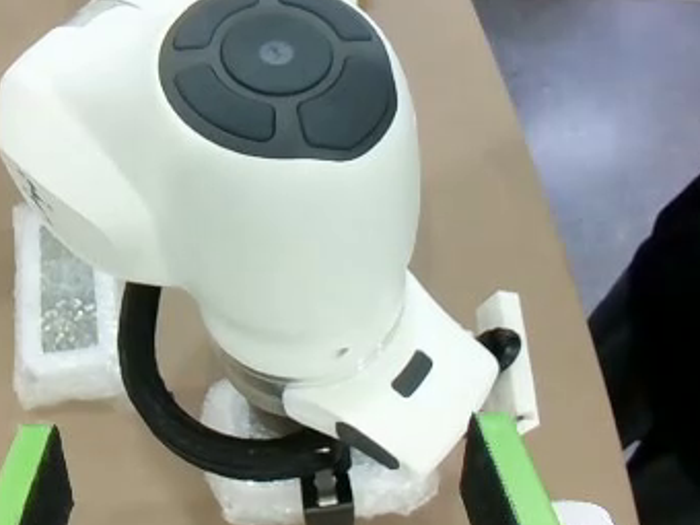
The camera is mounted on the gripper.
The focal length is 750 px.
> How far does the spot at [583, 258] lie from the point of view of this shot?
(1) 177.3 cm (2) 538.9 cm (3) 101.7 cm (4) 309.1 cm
(1)
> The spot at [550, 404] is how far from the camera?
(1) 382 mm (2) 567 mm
(2)
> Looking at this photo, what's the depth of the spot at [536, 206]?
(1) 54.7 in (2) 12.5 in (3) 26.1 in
(3)
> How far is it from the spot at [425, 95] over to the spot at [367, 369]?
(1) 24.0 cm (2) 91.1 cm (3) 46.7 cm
(3)
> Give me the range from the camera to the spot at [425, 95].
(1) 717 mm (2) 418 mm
(1)
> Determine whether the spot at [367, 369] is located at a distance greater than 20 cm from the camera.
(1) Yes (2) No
(1)
